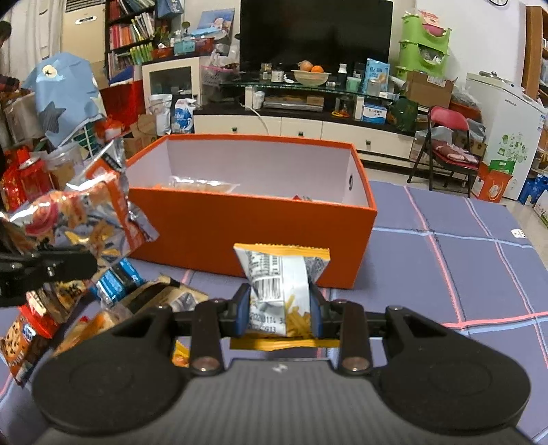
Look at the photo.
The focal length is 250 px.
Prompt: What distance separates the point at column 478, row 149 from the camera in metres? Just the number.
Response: 1.24

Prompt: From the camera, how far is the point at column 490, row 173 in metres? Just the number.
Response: 1.21

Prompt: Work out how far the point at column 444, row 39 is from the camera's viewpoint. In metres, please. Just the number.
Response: 1.16

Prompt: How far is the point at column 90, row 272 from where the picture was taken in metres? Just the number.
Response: 0.13

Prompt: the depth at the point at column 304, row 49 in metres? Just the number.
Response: 1.39

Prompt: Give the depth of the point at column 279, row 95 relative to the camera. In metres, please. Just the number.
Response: 1.48

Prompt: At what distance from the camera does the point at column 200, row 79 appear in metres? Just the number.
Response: 1.43

